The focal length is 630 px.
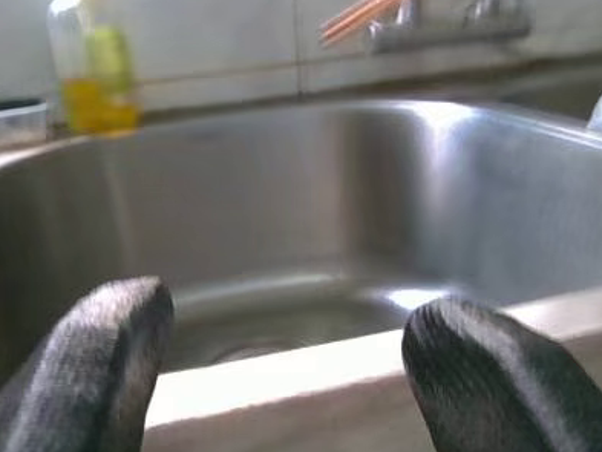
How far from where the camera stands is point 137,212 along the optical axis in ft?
2.021

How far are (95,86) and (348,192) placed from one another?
10.56 inches

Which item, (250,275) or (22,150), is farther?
(250,275)

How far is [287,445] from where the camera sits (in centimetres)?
16.3

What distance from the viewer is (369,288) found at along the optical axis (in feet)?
2.166

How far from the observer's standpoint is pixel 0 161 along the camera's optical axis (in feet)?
1.694

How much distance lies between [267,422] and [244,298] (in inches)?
19.34

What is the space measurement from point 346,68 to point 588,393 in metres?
0.667

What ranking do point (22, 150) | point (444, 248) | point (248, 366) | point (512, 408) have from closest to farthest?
point (512, 408)
point (248, 366)
point (22, 150)
point (444, 248)

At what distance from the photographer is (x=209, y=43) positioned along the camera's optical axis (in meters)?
0.659

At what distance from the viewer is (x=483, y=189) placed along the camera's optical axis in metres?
0.571

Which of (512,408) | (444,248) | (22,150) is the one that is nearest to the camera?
(512,408)

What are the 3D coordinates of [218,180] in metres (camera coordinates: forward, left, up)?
(0.640, 0.084, 0.046)

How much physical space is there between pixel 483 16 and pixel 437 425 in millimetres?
595

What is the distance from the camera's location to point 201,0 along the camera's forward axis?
0.644 meters

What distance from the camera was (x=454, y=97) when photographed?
0.641 metres

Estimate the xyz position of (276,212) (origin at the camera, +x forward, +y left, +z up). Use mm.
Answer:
(664, 26, 14)

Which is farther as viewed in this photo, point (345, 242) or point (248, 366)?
point (345, 242)

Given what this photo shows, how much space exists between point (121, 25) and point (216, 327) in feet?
1.036

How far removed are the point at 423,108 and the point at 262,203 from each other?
0.599ft

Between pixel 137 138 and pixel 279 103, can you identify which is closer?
pixel 137 138

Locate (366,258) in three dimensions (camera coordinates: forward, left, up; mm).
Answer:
(672, -68, -34)

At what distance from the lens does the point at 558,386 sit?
2.88 inches
